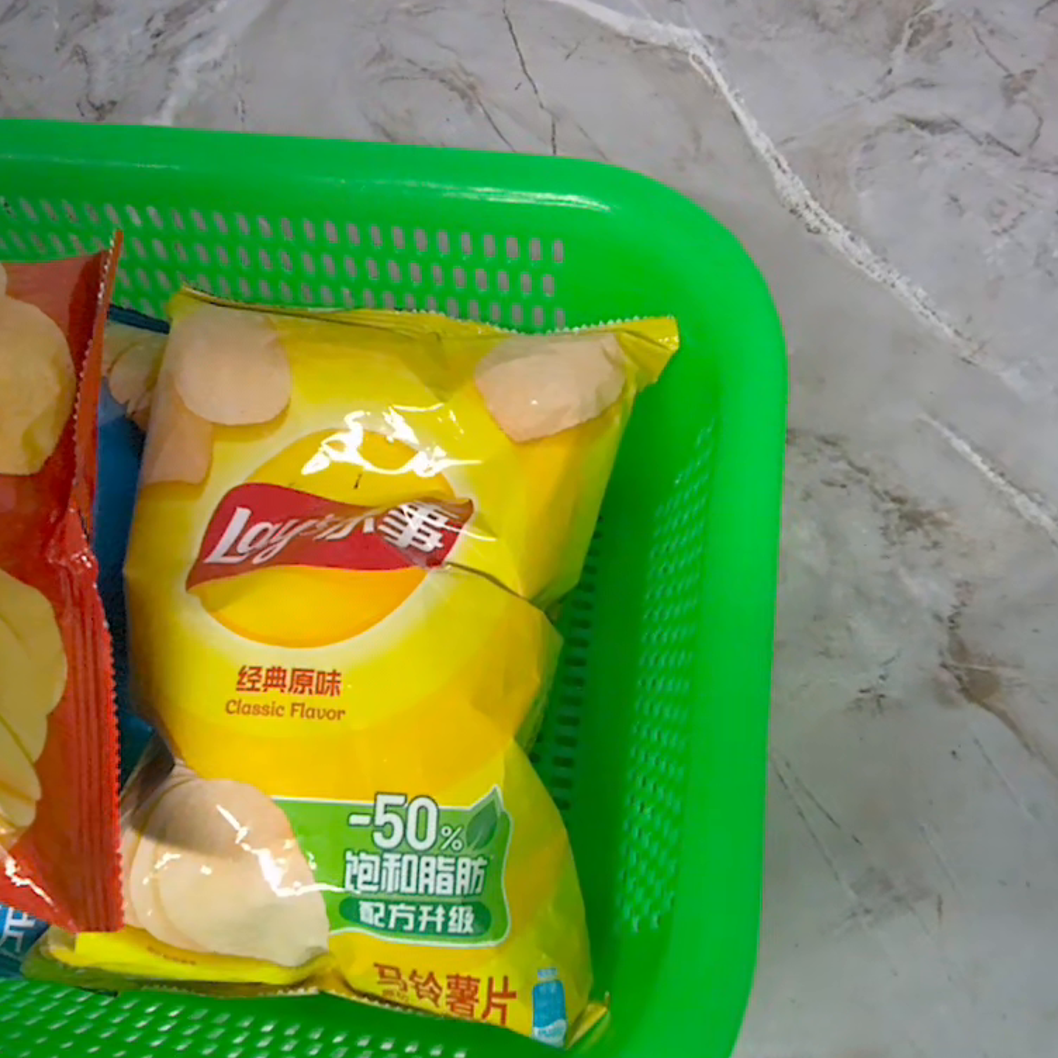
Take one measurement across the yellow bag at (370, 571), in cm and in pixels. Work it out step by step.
Physical size: about 18.3 cm
Endpoints: (316, 988), (405, 313)
Size in pixels = sqrt((405 - 316)^2 + (988 - 313)^2) = 681 px
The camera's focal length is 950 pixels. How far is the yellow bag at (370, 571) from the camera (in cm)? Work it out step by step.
Distance = focal length * physical size / size in pixels = 950 * 18.3 / 681 = 25.5 cm
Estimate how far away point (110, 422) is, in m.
0.294
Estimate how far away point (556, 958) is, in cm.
24.8
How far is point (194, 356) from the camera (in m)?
0.284
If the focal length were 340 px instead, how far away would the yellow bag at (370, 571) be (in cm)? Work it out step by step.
Distance = focal length * physical size / size in pixels = 340 * 18.3 / 681 = 9.1 cm
